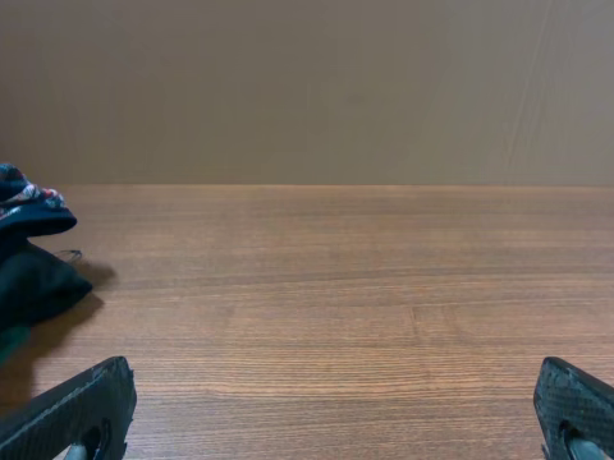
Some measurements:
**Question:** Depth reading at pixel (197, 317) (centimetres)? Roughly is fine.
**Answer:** 37 centimetres

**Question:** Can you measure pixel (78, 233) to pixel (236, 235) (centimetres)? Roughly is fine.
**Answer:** 19 centimetres

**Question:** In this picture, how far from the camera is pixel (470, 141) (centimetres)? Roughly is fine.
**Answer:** 58 centimetres

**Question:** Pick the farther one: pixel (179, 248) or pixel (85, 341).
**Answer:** pixel (179, 248)

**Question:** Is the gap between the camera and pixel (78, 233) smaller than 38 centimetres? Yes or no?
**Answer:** no

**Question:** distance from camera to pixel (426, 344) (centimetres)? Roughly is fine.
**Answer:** 34 centimetres

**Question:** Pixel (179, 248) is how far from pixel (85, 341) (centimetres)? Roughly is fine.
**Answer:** 15 centimetres

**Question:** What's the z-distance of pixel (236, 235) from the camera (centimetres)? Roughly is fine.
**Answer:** 50 centimetres

